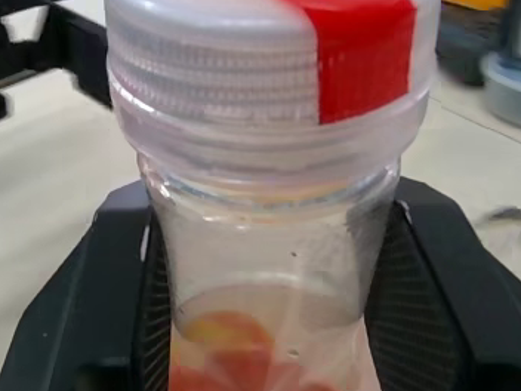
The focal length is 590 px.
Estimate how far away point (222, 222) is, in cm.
7.1
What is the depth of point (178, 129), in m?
0.06
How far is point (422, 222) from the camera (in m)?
0.07
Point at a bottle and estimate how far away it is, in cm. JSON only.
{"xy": [268, 123], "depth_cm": 6.0}
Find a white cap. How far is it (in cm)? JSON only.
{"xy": [219, 70], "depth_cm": 5.8}
